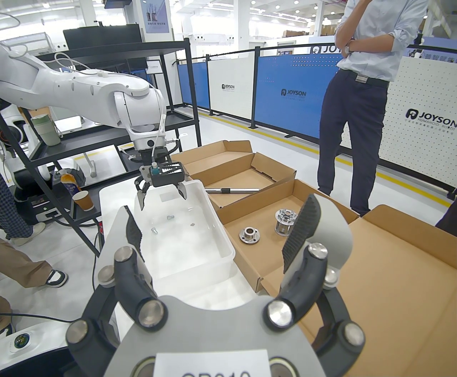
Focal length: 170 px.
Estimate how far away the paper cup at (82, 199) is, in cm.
89.0
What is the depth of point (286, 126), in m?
2.42
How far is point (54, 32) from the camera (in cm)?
273.3
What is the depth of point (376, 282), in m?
0.30
